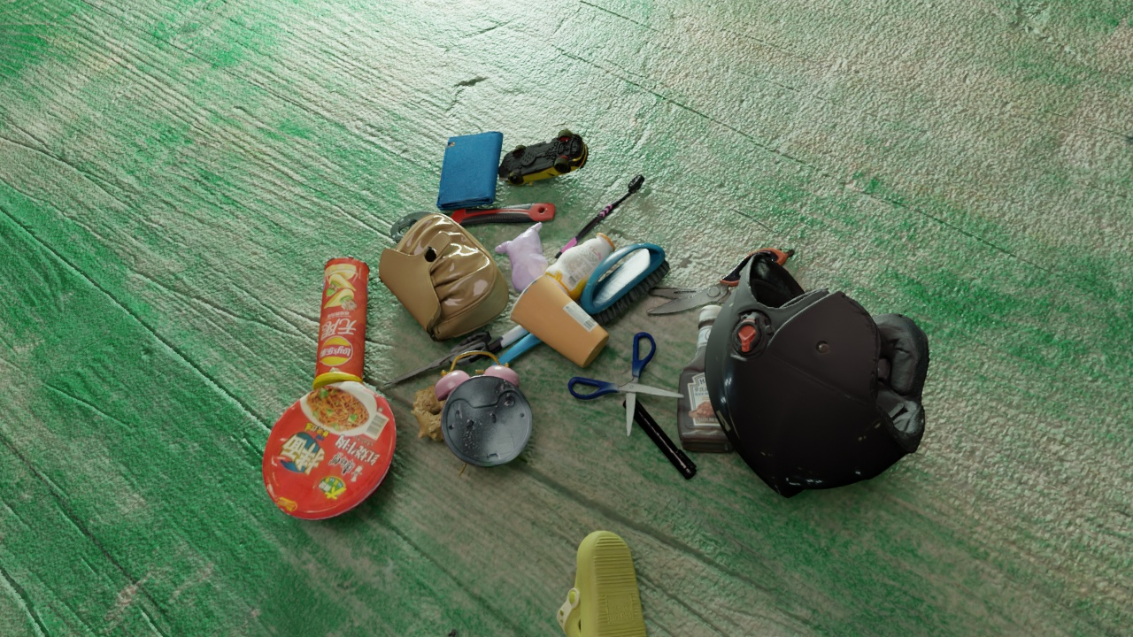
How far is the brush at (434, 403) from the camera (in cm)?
112.2
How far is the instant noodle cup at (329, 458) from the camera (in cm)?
109.9
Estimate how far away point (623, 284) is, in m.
1.098
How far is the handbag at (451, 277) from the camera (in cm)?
119.2
